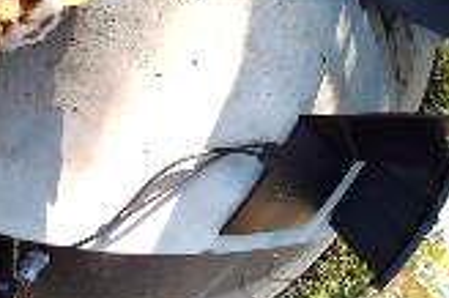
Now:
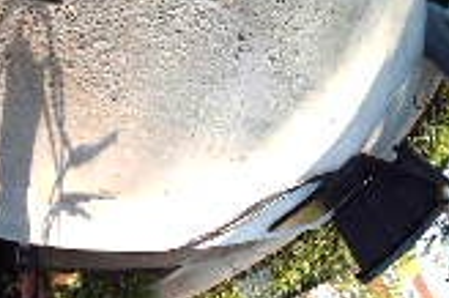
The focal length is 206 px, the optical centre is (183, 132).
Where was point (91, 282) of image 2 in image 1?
out of view
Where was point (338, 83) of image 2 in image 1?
[167, 10]
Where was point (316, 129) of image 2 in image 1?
[174, 72]
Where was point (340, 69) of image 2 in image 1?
out of view
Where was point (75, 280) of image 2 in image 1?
out of view
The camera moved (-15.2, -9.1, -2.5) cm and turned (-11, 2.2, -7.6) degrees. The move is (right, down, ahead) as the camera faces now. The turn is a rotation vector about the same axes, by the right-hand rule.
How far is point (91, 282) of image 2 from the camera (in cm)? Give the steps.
Same point in image 1: out of view, so can't triangulate
Estimated depth ≈ 149.2 cm
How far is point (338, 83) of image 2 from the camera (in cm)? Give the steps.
Same point in image 1: (167, 10)
Lens distortion: too large to triangulate
Estimated depth ≈ 16.5 cm
